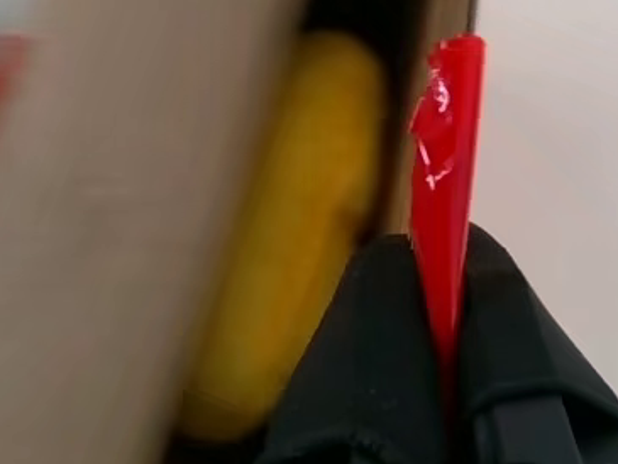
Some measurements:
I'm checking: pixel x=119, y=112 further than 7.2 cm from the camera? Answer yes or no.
Yes.

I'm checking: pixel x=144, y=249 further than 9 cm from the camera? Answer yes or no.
Yes.

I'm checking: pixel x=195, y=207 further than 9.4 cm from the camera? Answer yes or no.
Yes.

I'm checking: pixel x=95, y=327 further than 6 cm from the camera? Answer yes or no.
Yes.

